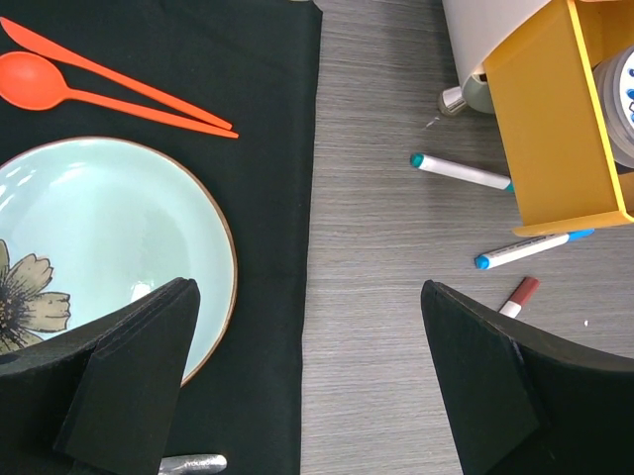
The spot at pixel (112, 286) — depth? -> 28.9 cm
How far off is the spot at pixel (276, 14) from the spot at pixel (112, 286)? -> 25.6 cm
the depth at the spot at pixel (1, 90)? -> 28.1 cm
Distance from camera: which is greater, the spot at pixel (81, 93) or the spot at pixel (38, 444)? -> the spot at pixel (81, 93)
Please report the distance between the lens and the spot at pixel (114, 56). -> 30.4 cm
